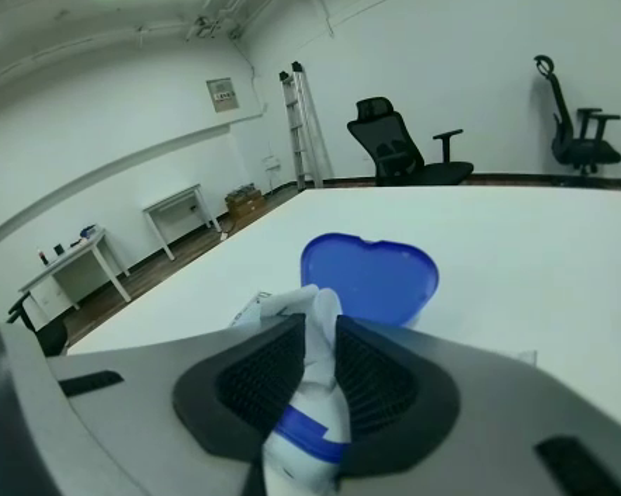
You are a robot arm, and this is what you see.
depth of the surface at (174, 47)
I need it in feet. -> 6.6 ft
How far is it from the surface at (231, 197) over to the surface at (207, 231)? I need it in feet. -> 2.1 ft
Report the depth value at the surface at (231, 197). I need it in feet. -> 10.5 ft
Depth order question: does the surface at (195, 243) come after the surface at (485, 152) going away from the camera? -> yes
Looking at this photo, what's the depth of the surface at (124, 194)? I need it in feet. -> 7.5 ft
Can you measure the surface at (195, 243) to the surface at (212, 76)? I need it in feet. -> 8.6 ft
